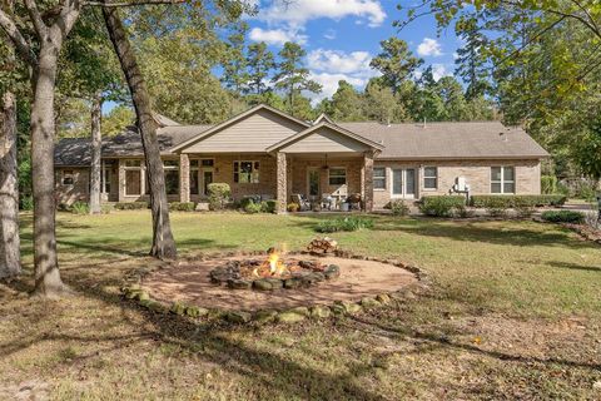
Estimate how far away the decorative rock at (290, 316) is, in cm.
534.8
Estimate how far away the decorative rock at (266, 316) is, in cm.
532.8
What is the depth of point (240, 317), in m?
5.309
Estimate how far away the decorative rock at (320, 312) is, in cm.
553.9
